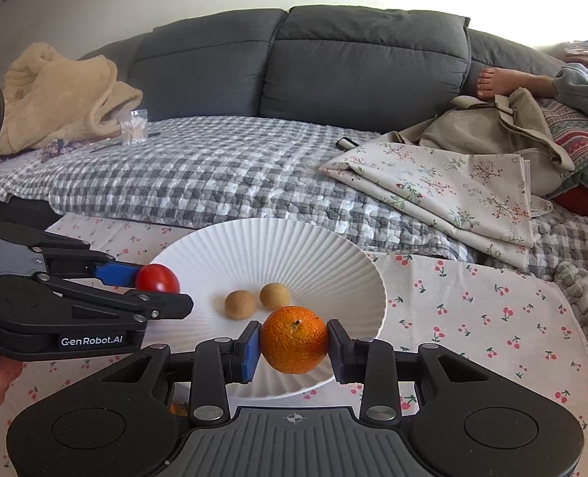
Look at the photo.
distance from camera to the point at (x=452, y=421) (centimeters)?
4.7 centimetres.

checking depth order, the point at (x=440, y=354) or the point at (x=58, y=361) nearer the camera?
The point at (x=440, y=354).

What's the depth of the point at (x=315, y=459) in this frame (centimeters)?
4.2 centimetres.

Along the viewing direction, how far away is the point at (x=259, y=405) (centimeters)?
18.9 centimetres.

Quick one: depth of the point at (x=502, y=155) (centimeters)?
38.7 centimetres.

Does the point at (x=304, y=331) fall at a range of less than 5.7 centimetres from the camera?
No.

